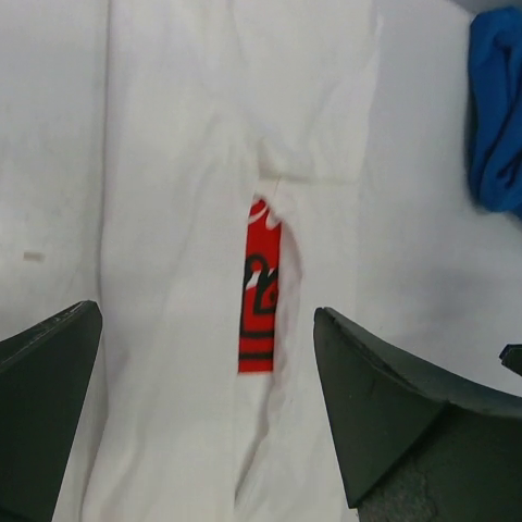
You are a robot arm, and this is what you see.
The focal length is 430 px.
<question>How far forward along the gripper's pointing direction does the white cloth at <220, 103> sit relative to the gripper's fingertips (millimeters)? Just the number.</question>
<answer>228</answer>
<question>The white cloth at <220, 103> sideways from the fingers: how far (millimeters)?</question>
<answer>2 to the right</answer>
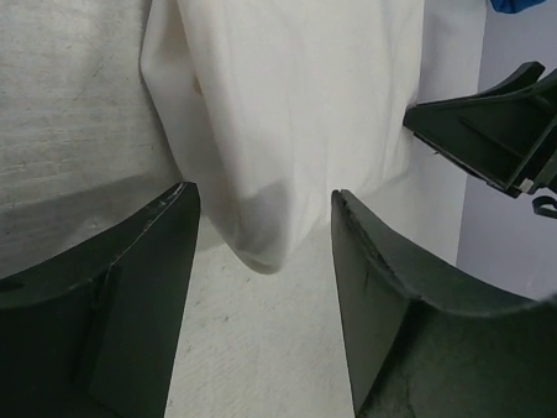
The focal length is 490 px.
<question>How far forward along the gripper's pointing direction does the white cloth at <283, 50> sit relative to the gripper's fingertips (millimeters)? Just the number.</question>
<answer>61</answer>
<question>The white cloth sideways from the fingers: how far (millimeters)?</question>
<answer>6 to the right</answer>
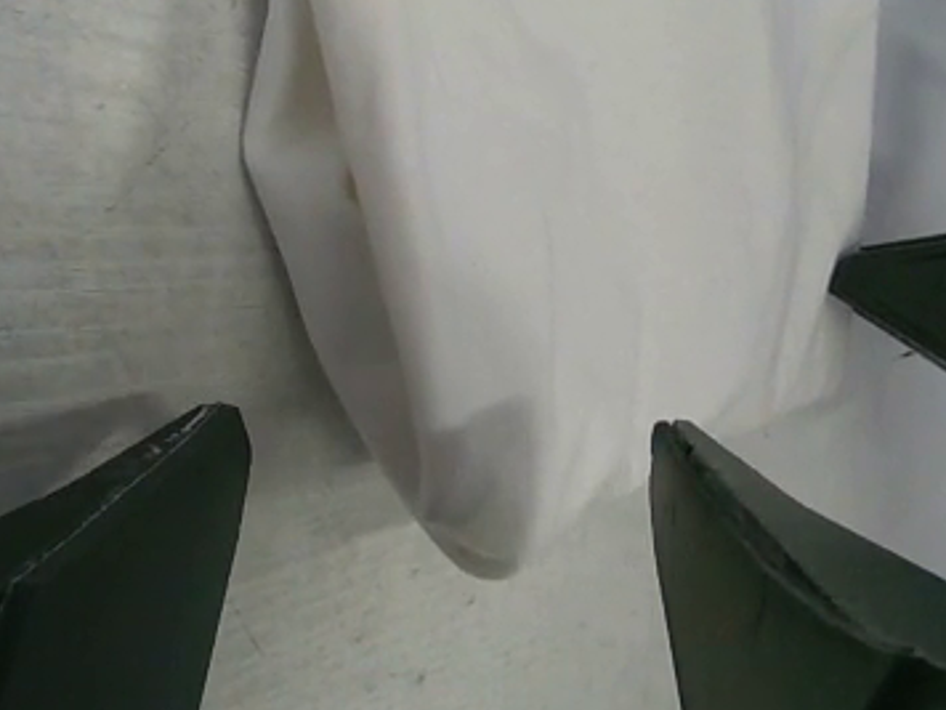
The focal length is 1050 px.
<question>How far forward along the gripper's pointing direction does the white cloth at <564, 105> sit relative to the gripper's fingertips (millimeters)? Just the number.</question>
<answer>75</answer>
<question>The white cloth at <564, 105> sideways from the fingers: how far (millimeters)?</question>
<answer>20 to the right</answer>
